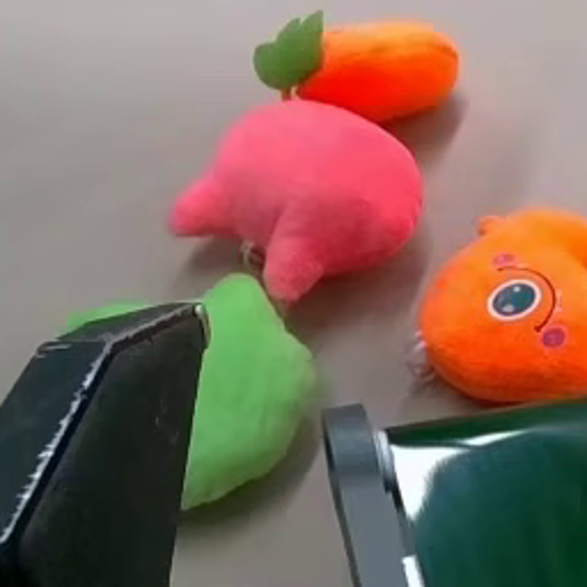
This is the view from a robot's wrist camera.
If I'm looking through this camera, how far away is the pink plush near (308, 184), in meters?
0.356 meters
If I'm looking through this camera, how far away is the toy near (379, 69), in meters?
0.411 meters
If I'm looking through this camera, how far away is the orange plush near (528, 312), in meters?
0.330 meters
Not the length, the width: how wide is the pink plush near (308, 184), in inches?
3.3 inches
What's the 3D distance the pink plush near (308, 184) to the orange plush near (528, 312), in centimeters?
10.0 centimeters
